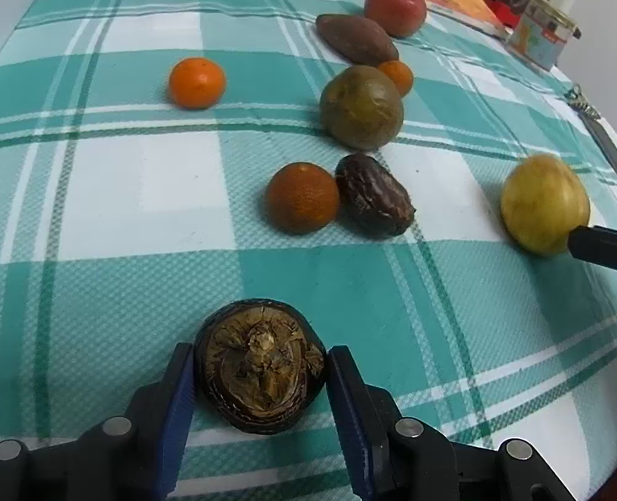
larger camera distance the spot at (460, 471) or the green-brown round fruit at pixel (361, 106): The green-brown round fruit at pixel (361, 106)
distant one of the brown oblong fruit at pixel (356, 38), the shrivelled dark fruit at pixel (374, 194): The brown oblong fruit
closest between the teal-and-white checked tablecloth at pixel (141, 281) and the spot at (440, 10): The teal-and-white checked tablecloth at pixel (141, 281)
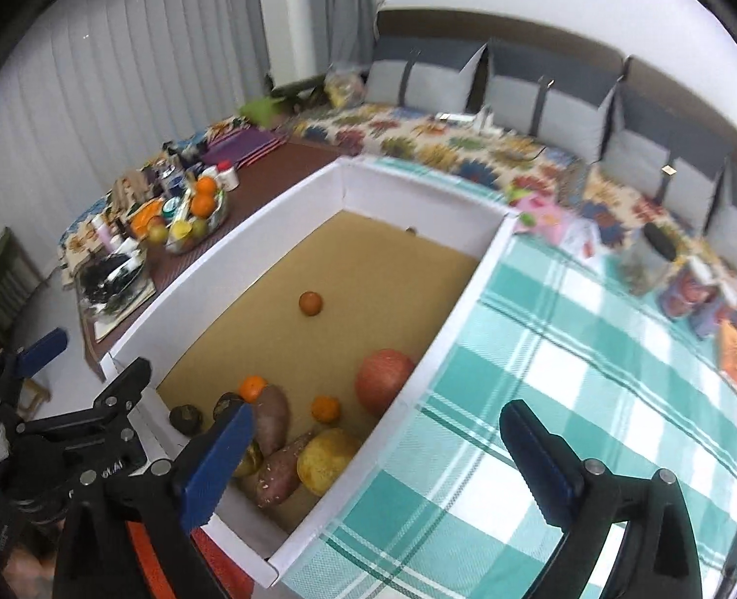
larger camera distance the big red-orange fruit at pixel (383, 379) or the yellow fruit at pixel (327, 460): The big red-orange fruit
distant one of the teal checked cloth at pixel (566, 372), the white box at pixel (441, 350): The teal checked cloth
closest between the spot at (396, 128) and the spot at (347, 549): The spot at (347, 549)
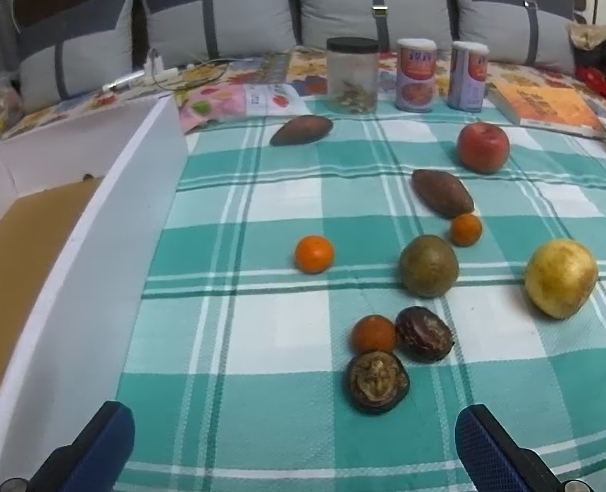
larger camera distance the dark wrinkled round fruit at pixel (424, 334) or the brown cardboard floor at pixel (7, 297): The brown cardboard floor
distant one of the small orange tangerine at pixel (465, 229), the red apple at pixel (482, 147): The red apple
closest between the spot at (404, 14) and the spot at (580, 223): The spot at (580, 223)
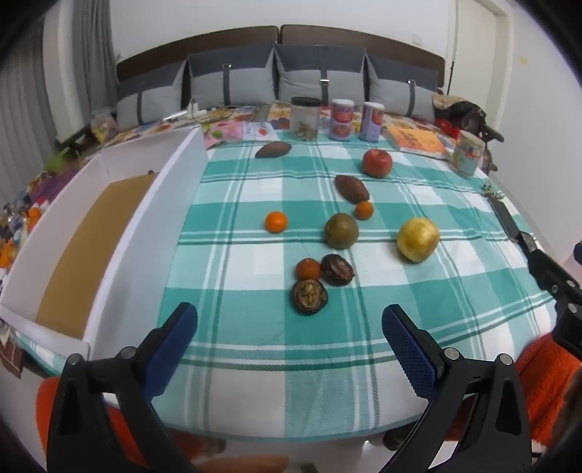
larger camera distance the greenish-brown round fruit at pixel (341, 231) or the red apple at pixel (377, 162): The red apple
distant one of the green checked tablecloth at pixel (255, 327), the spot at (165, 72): The spot at (165, 72)
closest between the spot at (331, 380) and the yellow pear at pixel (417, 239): The spot at (331, 380)
